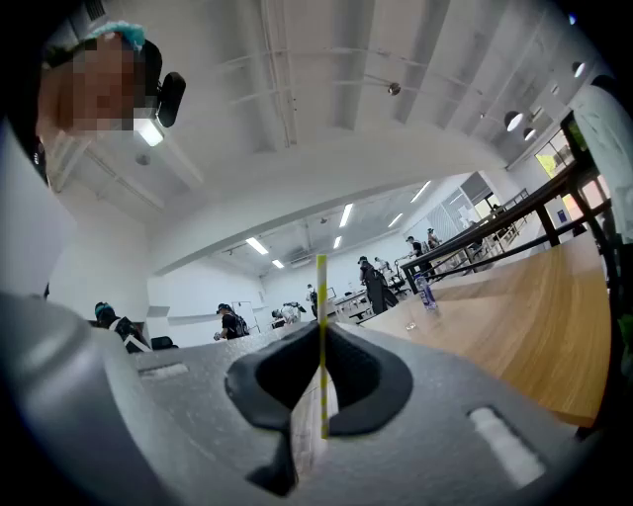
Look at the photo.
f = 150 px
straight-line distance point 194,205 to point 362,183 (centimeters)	267
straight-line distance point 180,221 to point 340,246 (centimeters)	525
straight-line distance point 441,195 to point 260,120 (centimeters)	594
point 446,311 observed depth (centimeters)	56
